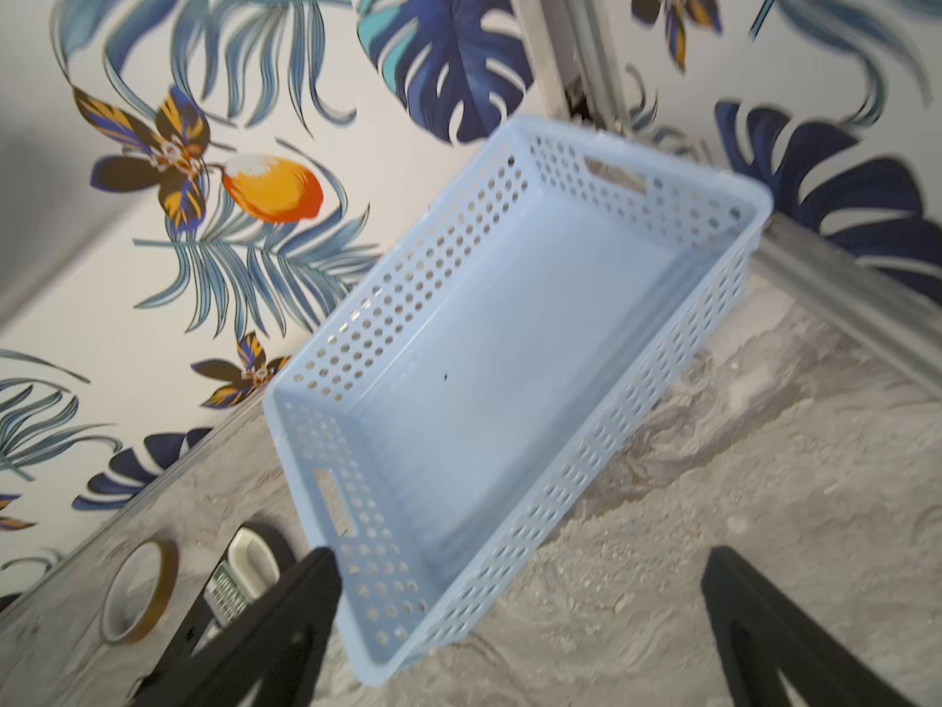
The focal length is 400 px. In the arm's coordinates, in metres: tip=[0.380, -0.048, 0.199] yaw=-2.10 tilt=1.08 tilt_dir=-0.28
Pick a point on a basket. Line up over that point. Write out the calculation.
Basket: pixel (458, 401)
Going straight down, the gripper lands at: (657, 599)
Gap right in the image ≈ -0.161 m
Gap up in the image ≈ 0.152 m
Image right, in the arm's axes = (cos(yaw), sin(yaw)) = (cos(-2.10), sin(-2.10)) = (-0.505, -0.863)
Image up, in the arm's axes = (-sin(yaw), cos(yaw)) = (0.863, -0.505)
Move = gap right × image right + gap up × image up = -0.161 × (-0.505, -0.863) + 0.152 × (0.863, -0.505) = (0.212, 0.062) m
Target = tip + move = (0.380, -0.048) + (0.212, 0.062) = (0.592, 0.014) m
Distance to move = √(0.212² + 0.062²) = 0.221 m
Already lined up (within 0.02 m)? 0.221 ≥ 0.02, so no
